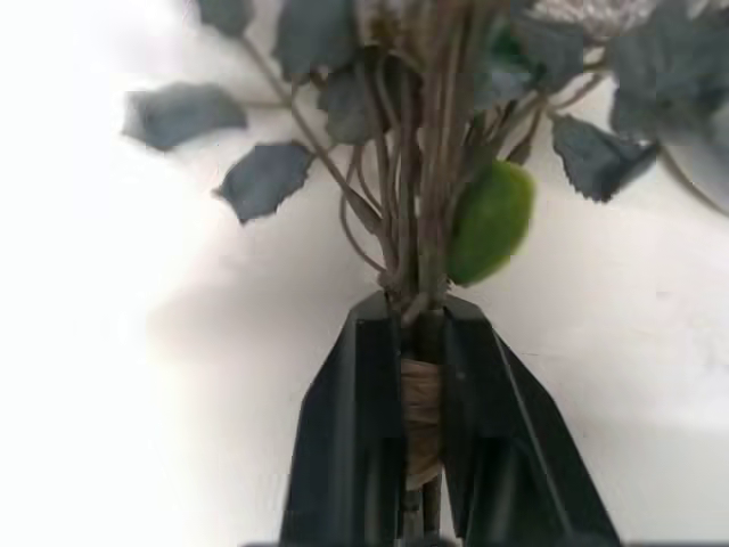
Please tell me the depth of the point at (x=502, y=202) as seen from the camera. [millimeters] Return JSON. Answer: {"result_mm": 85}
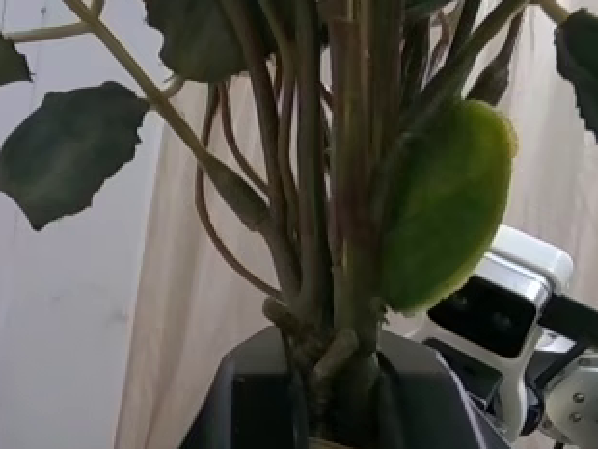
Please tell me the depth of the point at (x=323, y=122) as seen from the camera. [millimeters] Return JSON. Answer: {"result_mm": 85}
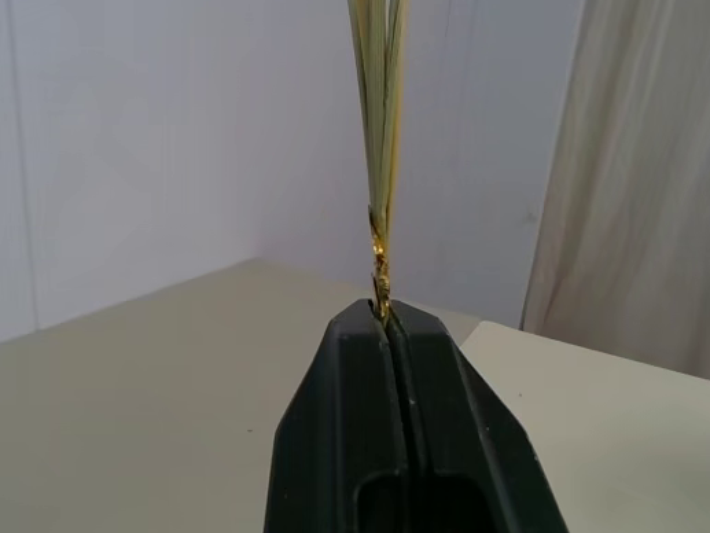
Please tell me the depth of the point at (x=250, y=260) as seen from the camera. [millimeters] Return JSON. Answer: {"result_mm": 865}
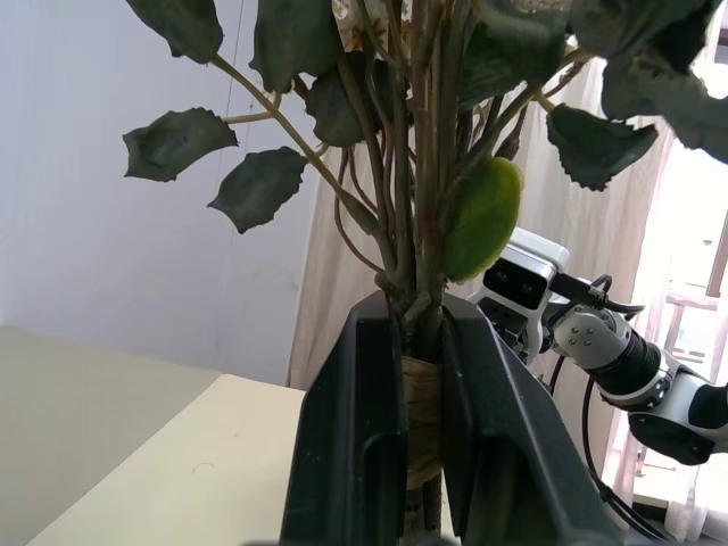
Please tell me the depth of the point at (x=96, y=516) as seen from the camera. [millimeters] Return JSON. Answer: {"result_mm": 388}
